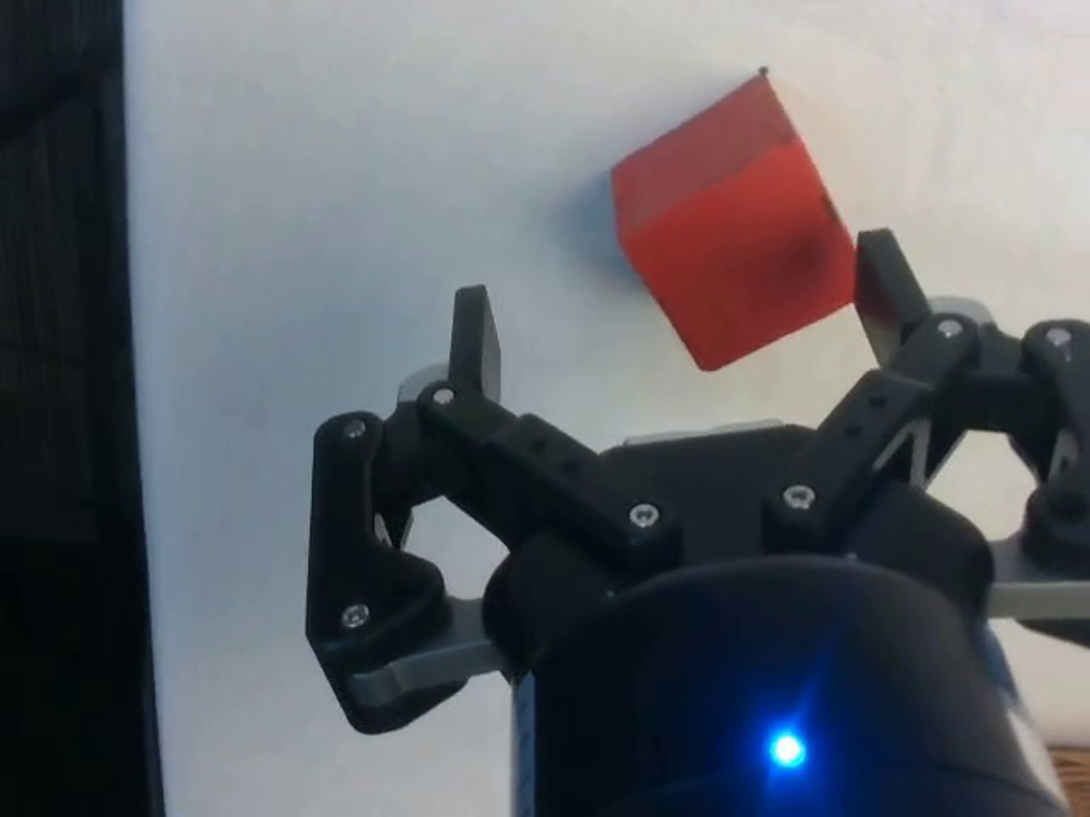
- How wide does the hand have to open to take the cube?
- 48 mm
